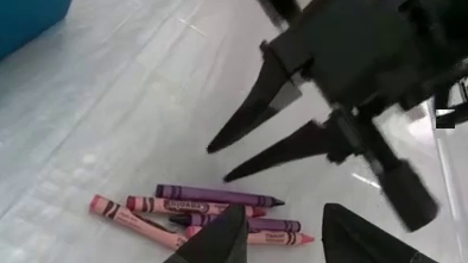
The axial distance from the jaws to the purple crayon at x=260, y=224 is 13 centimeters.
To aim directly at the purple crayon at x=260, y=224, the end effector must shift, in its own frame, down.
